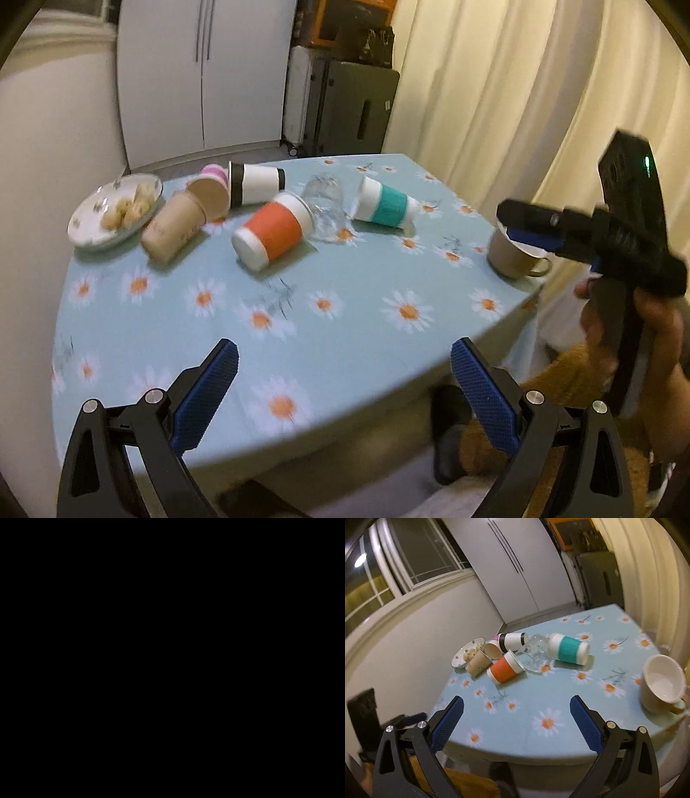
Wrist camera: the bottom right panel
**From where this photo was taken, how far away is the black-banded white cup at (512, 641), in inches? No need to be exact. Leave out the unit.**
17

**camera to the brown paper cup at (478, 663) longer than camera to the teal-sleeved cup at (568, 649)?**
Yep.

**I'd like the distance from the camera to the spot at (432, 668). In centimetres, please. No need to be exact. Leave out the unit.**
76

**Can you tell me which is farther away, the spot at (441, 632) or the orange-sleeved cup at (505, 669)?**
spot at (441, 632)

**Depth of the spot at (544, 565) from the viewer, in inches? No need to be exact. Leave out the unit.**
47

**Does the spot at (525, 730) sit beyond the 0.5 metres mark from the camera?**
Nope.

